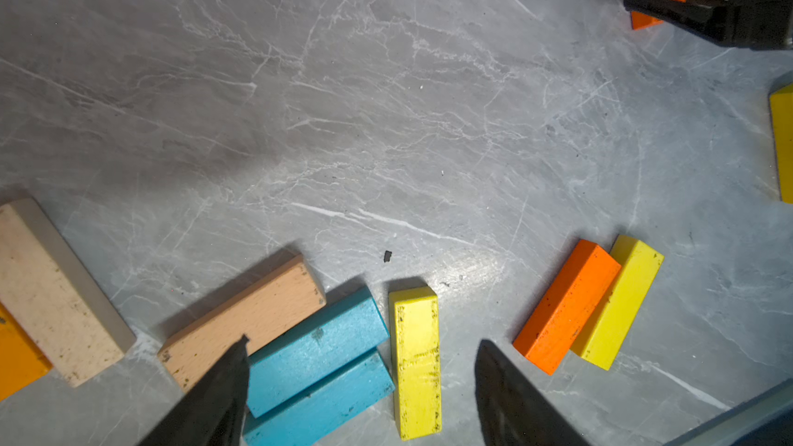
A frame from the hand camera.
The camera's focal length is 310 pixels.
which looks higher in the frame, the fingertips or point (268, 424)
The fingertips
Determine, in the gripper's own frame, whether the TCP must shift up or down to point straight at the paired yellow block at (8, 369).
Down
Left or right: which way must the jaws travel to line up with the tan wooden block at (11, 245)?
Left
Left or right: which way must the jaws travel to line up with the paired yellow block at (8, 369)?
Left
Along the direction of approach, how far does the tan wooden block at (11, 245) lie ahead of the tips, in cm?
5.6 centimetres
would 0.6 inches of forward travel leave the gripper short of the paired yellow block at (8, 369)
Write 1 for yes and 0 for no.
1
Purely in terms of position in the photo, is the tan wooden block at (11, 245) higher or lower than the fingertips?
Higher
